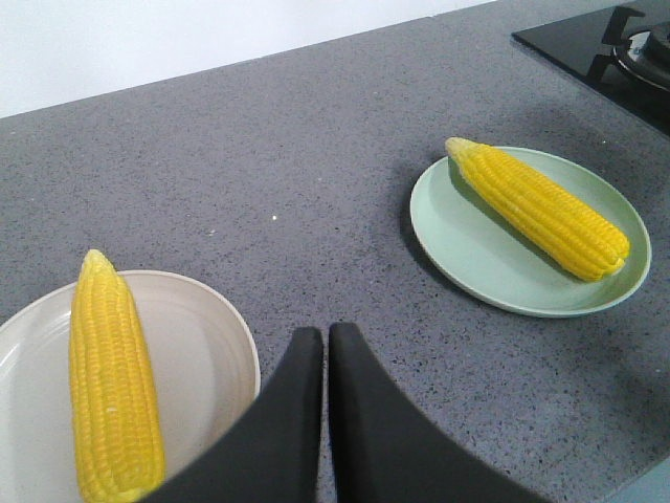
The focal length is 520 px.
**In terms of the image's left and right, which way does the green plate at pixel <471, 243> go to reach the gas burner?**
right

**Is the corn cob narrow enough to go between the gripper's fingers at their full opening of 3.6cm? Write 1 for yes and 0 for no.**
0

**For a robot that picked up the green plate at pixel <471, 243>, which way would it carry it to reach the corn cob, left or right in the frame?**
right

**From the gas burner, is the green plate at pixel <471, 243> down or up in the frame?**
down

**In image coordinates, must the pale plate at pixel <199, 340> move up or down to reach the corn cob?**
up

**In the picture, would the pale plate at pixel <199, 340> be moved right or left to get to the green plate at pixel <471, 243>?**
right

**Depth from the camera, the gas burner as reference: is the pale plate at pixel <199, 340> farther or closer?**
closer

